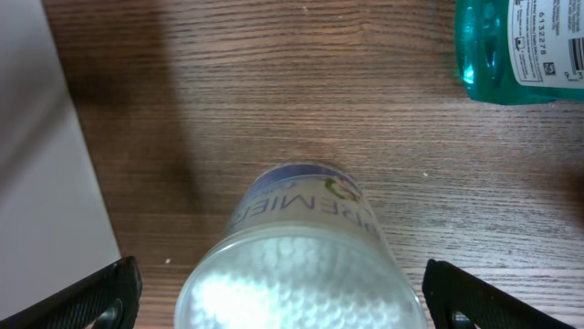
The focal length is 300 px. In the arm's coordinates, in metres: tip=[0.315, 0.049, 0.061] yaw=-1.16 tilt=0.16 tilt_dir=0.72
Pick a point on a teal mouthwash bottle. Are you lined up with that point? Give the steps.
Teal mouthwash bottle: at (520, 36)
Spot straight below the gripper: (288, 272)
Offset right in the image ≈ 0.073 m
Offset up in the image ≈ 0.073 m
Image right, in the arm's axes = (cos(yaw), sin(yaw)) = (cos(-1.16), sin(-1.16)) = (0.399, -0.917)
Image up, in the arm's axes = (-sin(yaw), cos(yaw)) = (0.917, 0.399)
Move = offset right × image right + offset up × image up = 0.073 × (0.399, -0.917) + 0.073 × (0.917, 0.399) = (0.096, -0.038) m
New position = tip + move = (0.315, 0.049) + (0.096, -0.038) = (0.411, 0.011) m
Distance to move = √(0.096² + (-0.038)²) = 0.103 m
Lined up (within 0.02 m)? 0.103 ≥ 0.02, so no
